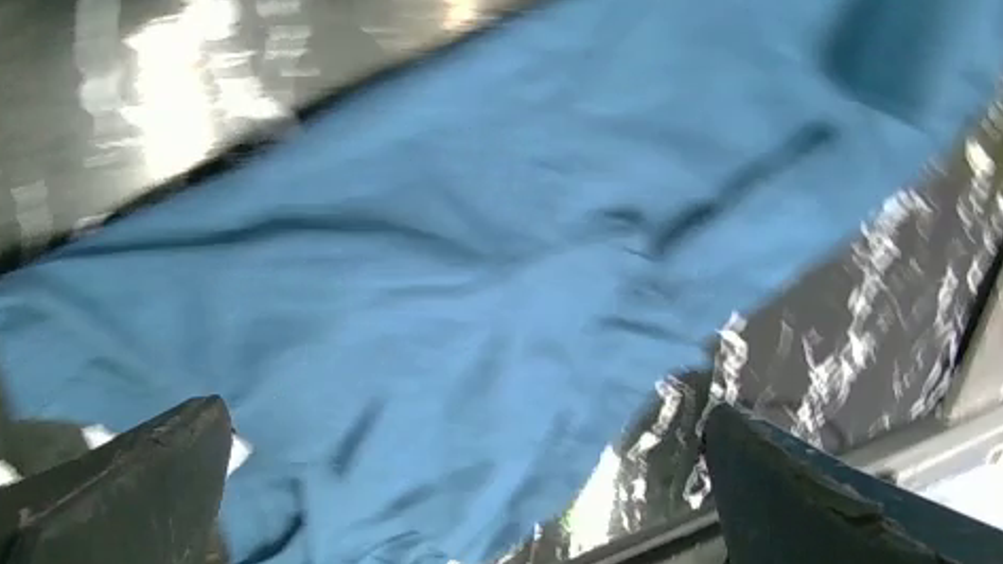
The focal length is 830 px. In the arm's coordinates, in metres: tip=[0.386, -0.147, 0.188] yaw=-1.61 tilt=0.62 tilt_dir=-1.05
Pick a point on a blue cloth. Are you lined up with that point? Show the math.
Blue cloth: pixel (431, 297)
Going straight down, the gripper lands at: (200, 120)
Offset right in the image ≈ 0.073 m
Offset up in the image ≈ -0.079 m
Image right, in the arm's axes = (cos(yaw), sin(yaw)) = (cos(-1.61), sin(-1.61)) = (-0.039, -0.999)
Image up, in the arm's axes = (-sin(yaw), cos(yaw)) = (0.999, -0.039)
Move = offset right × image right + offset up × image up = 0.073 × (-0.039, -0.999) + (-0.079) × (0.999, -0.039) = (-0.082, -0.070) m
Target = tip + move = (0.386, -0.147) + (-0.082, -0.070) = (0.304, -0.217) m
Length of the move = √((-0.082)² + (-0.070)²) = 0.108 m
Lined up (within 0.02 m)? 0.108 ≥ 0.02, so no
